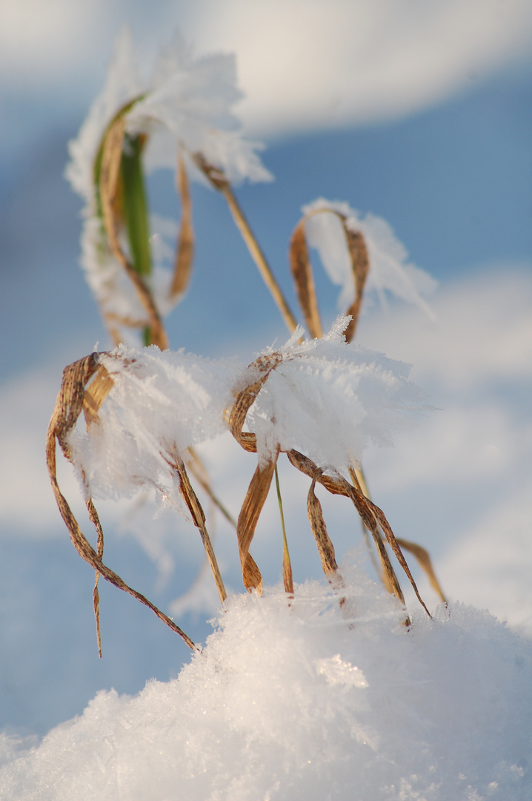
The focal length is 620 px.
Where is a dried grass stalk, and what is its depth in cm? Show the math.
Position in the image: (78, 538)
Edge pixels: (66, 368), (99, 651)
Apparent size = √((99 − 66)² + (651 − 368)²) = 285 px
Real size ≈ 5.3 cm
Distance = focal length × real size / apparent size = 620 × 5.3 / 285 = 11.5 cm
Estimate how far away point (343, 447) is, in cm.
12.0
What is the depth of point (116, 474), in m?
0.118
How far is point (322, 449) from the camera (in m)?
0.121
